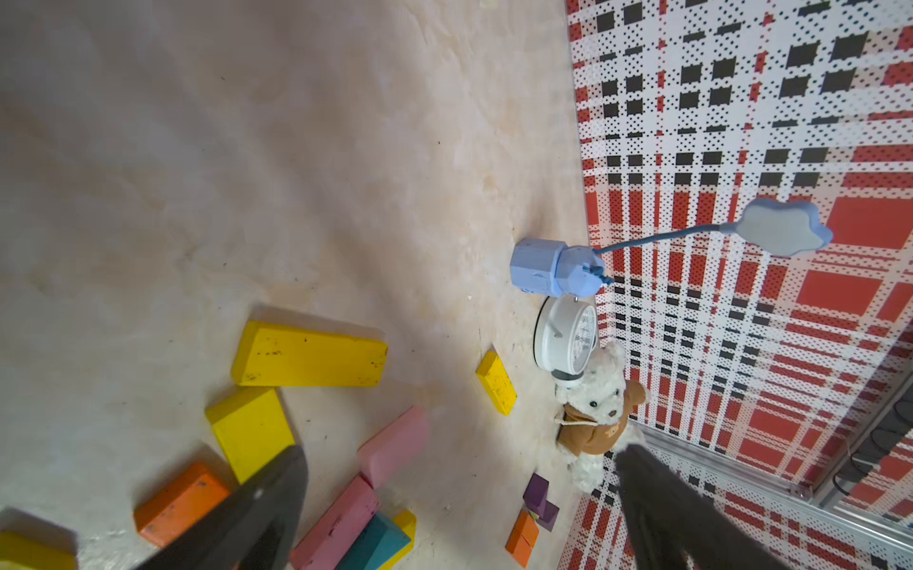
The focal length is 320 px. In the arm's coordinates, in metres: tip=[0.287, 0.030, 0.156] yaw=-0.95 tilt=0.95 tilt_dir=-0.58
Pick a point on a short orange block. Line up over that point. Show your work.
Short orange block: at (191, 495)
Where the gripper would land: (273, 358)
Gap right in the image ≈ -0.038 m
Gap up in the image ≈ -0.054 m
Image right, in the arm's axes = (cos(yaw), sin(yaw)) = (cos(-0.95), sin(-0.95)) = (0.582, -0.813)
Image up, in the arm's axes = (-sin(yaw), cos(yaw)) = (0.813, 0.582)
Move = gap right * image right + gap up * image up = -0.038 * (0.582, -0.813) + (-0.054) * (0.813, 0.582) = (-0.066, -0.001) m
Goal = tip + move = (0.287, 0.030) + (-0.066, -0.001) = (0.221, 0.029) m
Length of the move = sqrt((-0.066)^2 + (-0.001)^2) = 0.066 m
Lined up already (within 0.02 m)? 0.066 >= 0.02, so no
